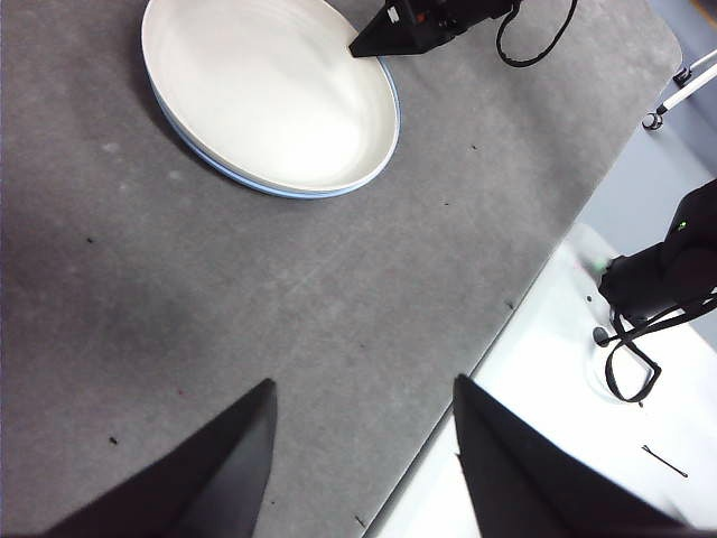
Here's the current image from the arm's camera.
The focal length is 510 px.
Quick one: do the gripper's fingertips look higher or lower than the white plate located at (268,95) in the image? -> The gripper's fingertips are lower in the image.
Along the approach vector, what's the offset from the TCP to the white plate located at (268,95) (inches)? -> Close to 12.9 inches.
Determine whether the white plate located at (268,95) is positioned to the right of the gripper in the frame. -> no
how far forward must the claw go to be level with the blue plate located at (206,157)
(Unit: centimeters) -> Estimated 25.6 centimeters.
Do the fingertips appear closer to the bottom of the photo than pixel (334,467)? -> No.
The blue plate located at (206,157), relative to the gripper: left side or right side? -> That's left.
